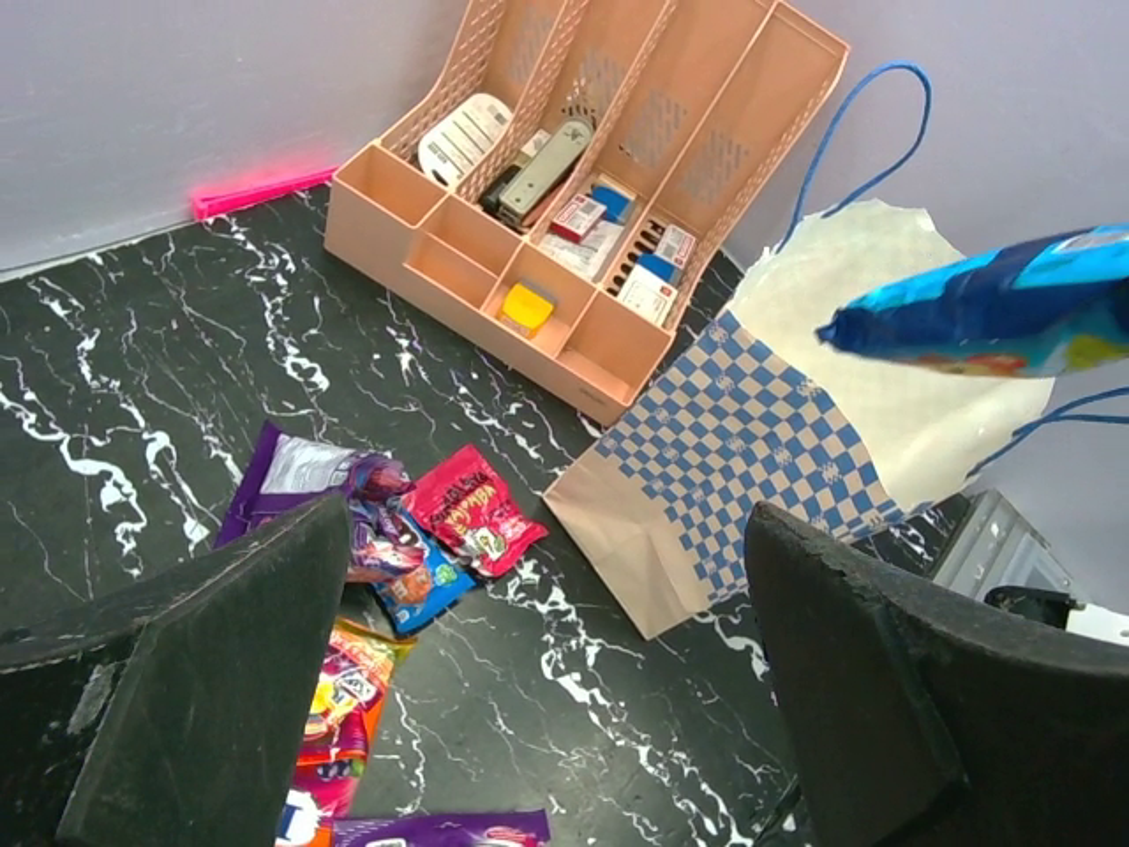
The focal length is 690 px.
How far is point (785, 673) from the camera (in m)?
0.121
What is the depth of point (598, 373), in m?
0.690
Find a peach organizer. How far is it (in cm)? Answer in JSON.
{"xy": [699, 92], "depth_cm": 71.5}
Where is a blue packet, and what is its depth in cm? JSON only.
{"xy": [1032, 307], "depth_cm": 31.9}
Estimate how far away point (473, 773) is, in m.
0.484
